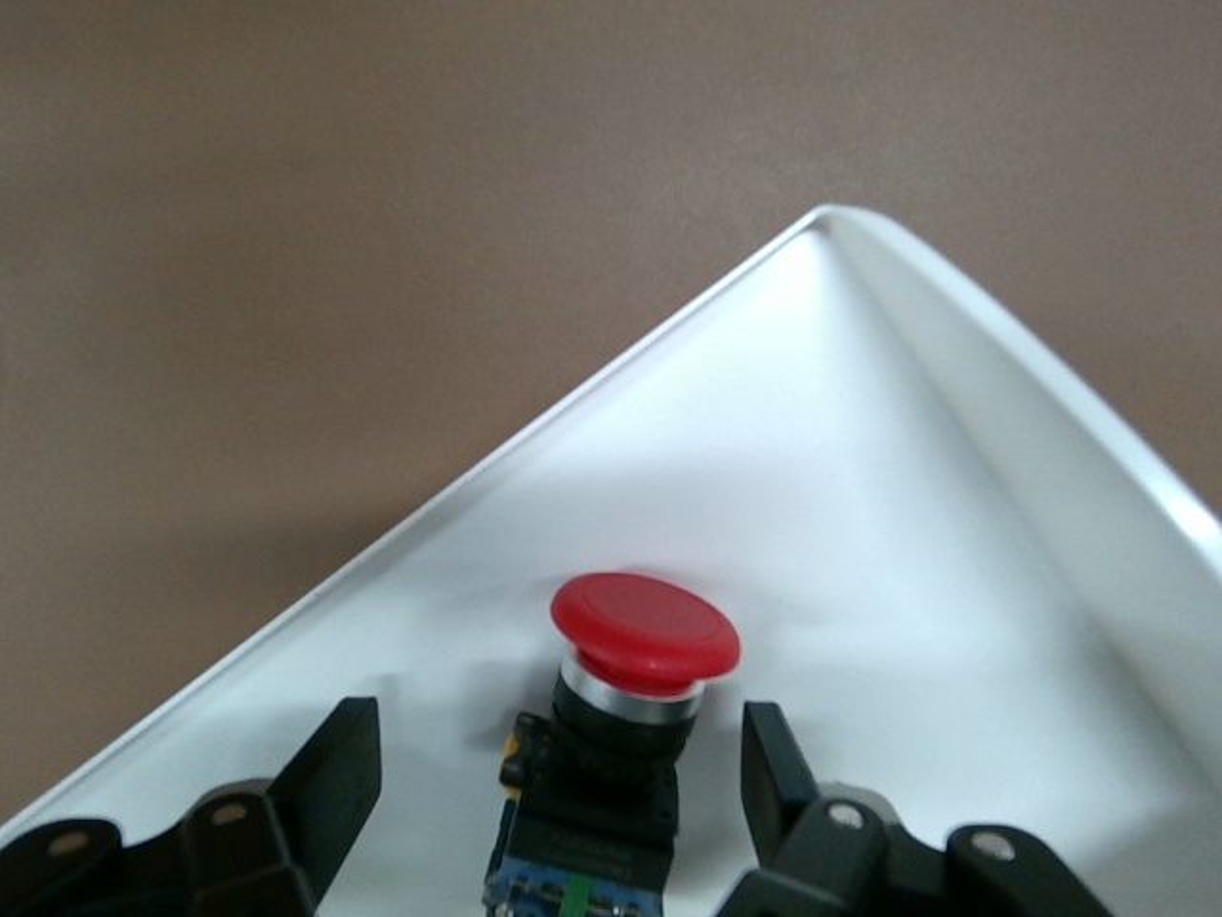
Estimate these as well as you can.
In this image, is the red-capped button near 652,639 narrower than 2 cm?
1) No
2) Yes
1)
How far away from the viewer does the red-capped button near 652,639 sit?
1) 14.0 cm
2) 5.4 cm
3) 8.7 cm
1)
